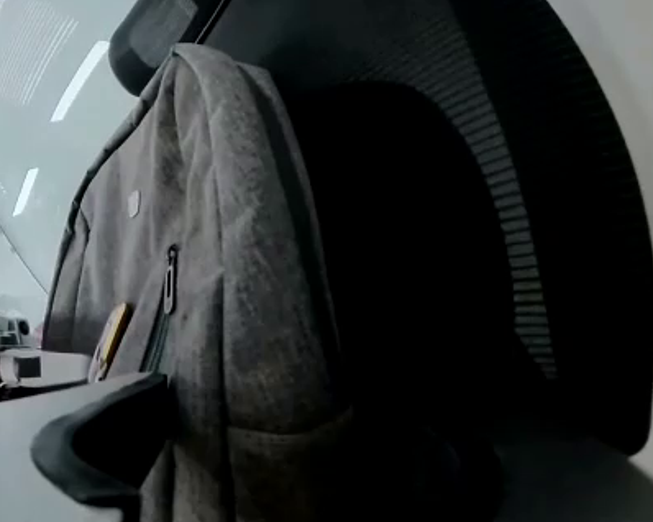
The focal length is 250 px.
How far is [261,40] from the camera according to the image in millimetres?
164

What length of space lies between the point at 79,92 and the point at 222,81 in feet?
2.046

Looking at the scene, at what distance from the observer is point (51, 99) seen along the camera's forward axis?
12.11 inches

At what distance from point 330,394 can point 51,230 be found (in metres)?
0.958

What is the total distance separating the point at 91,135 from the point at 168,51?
36.4 cm

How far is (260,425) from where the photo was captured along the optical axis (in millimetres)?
71

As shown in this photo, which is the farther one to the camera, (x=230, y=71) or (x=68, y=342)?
(x=68, y=342)

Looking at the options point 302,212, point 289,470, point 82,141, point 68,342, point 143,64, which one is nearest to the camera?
point 289,470

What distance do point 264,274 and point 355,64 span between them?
0.420 feet

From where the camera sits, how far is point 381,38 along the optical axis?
0.116 meters

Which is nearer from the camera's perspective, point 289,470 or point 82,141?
point 289,470

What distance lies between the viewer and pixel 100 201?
172mm

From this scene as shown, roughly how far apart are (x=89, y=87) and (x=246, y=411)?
70.7 cm

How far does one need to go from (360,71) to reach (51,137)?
0.793 metres

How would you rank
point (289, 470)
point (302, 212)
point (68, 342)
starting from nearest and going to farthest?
point (289, 470) < point (302, 212) < point (68, 342)

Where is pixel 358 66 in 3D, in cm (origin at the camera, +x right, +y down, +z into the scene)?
(2.3, -10.7, 12.1)

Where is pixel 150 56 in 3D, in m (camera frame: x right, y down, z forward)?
(-0.230, -0.299, 0.230)

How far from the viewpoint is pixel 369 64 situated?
118 millimetres

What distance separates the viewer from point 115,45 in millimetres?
213

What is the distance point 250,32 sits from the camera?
0.563 ft

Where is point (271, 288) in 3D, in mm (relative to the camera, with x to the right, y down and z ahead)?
(-18, 9, 82)

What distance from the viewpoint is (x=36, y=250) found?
0.509 metres

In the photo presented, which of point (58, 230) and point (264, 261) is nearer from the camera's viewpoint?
point (264, 261)
